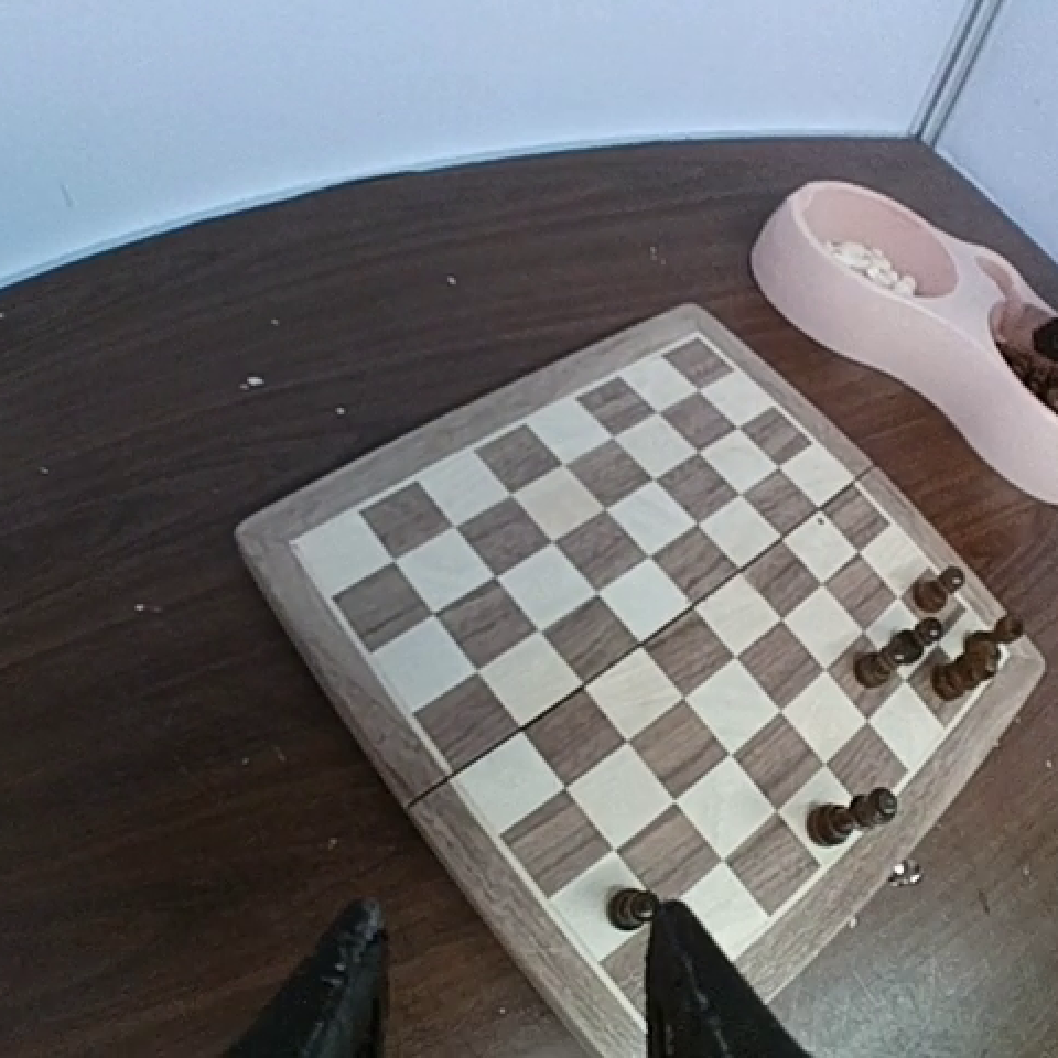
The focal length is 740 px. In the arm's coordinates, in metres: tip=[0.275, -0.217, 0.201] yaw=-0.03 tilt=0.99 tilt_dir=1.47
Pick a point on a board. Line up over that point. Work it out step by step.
Board: at (587, 605)
Spot straight below the gripper: (468, 954)
Offset right in the image ≈ 0.045 m
Offset up in the image ≈ 0.139 m
Image right, in the arm's axes = (cos(yaw), sin(yaw)) = (cos(-0.03), sin(-0.03)) = (1.000, -0.030)
Image up, in the arm's axes = (-sin(yaw), cos(yaw)) = (0.030, 1.000)
Move = offset right × image right + offset up × image up = 0.045 × (1.000, -0.030) + 0.139 × (0.030, 1.000) = (0.049, 0.138) m
Goal = tip + move = (0.275, -0.217) + (0.049, 0.138) = (0.324, -0.079) m
Distance to move = √(0.049² + 0.138²) = 0.146 m
Lined up before the move (within 0.02 m)? 0.146 ≥ 0.02, so no
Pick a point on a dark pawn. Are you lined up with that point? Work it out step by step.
Dark pawn: at (832, 825)
Spot straight below the gripper: (468, 954)
Offset right in the image ≈ 0.136 m
Offset up in the image ≈ 0.041 m
Image right, in the arm's axes = (cos(yaw), sin(yaw)) = (cos(-0.03), sin(-0.03)) = (1.000, -0.030)
Image up, in the arm's axes = (-sin(yaw), cos(yaw)) = (0.030, 1.000)
Move = offset right × image right + offset up × image up = 0.136 × (1.000, -0.030) + 0.041 × (0.030, 1.000) = (0.137, 0.037) m
Goal = tip + move = (0.275, -0.217) + (0.137, 0.037) = (0.412, -0.180) m
Distance to move = √(0.137² + 0.037²) = 0.142 m
Lined up (within 0.02 m)? 0.142 ≥ 0.02, so no
